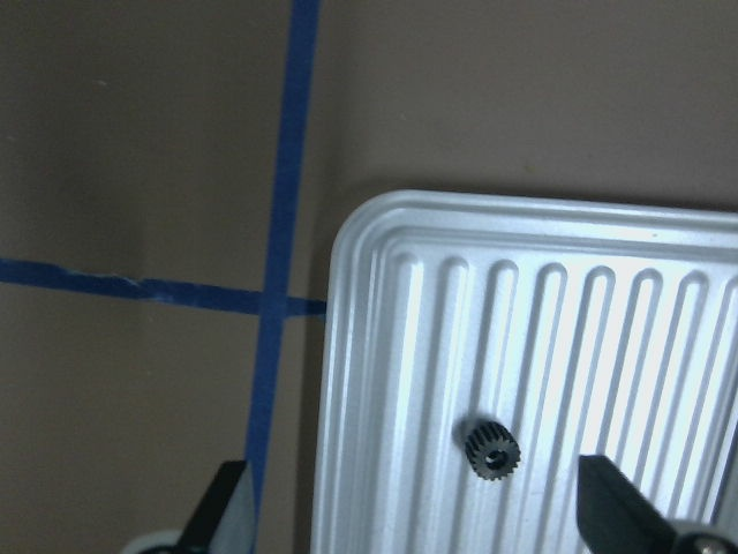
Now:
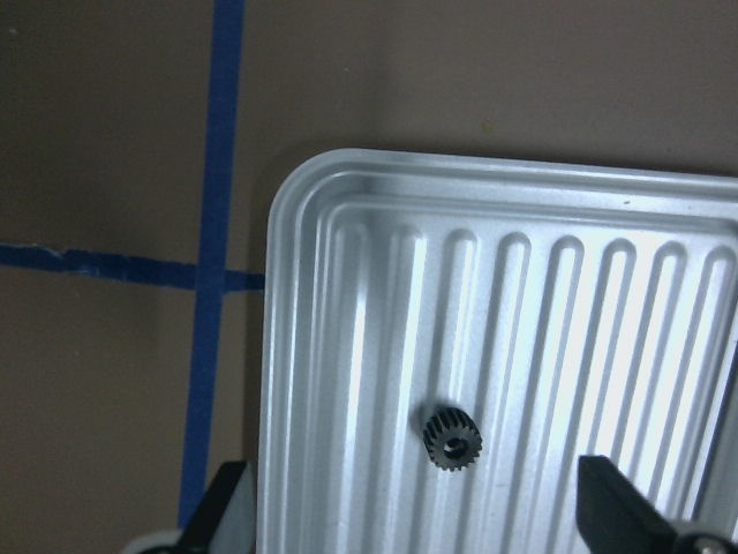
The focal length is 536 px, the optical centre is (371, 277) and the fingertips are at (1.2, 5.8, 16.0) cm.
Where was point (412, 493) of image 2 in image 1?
[453, 501]
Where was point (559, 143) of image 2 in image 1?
[595, 183]
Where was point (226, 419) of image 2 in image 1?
[284, 433]
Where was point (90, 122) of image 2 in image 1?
[170, 164]
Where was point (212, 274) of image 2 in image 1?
[275, 300]
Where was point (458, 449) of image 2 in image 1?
[498, 461]
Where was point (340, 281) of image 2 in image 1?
[392, 306]
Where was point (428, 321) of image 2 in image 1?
[471, 343]
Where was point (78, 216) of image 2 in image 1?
[155, 248]
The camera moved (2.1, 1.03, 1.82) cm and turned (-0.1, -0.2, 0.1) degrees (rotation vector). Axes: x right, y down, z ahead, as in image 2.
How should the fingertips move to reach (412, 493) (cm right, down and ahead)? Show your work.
In image 1: (453, 501)
Lens distortion: small
With the camera's turn undone = (453, 501) rotated by (0.1, 0.2, -0.1) degrees = (455, 500)
Disparity in x = 455 - 412 = 43 px
Pixels from centre = 455 - 371 = 84 px
Depth = (focal length * move right - pixels from centre * move ahead) / disparity = (536 * 2.1 - 84 * 1.82) / 43 = (1125.6 - 152.88) / 43 = 972.72 / 43 = 22.6 cm
Right of the camera = (x - centre x) * depth / focal length = (412 - 371) * 22.6 / 536 = 1.7 cm
Down from the camera = (y - centre y) * depth / focal length = (493 - 277) * 22.6 / 536 = 9.1 cm
Offset = (right, down, depth) - fingertips = (1.7, 9.1, 22.6) - (1.2, 5.8, 16.0) = (0.5, 3.3, 6.6) cm
Between the fingers? no
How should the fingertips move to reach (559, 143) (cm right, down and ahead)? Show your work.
In image 1: (595, 183)
Lens distortion: small
With the camera's turn undone = (595, 183) rotated by (0.1, 0.2, -0.1) degrees = (597, 182)
Disparity in y = 182 - 143 = 39 px
Pixels from centre = 182 - 277 = -95 px
Depth = (focal length * move down - pixels from centre * move ahead) / disparity = (536 * 1.03 - (-95) * 1.82) / 39 = (552.08 - (-172.9)) / 39 = 724.98 / 39 = 18.6 cm
Right of the camera = (x - centre x) * depth / focal length = (559 - 371) * 18.6 / 536 = 6.5 cm
Down from the camera = (y - centre y) * depth / focal length = (143 - 277) * 18.6 / 536 = -4.7 cm
Offset = (right, down, depth) - fingertips = (6.5, -4.7, 18.6) - (1.2, 5.8, 16.0) = (5.3, -10.5, 2.6) cm
Between the fingers? no
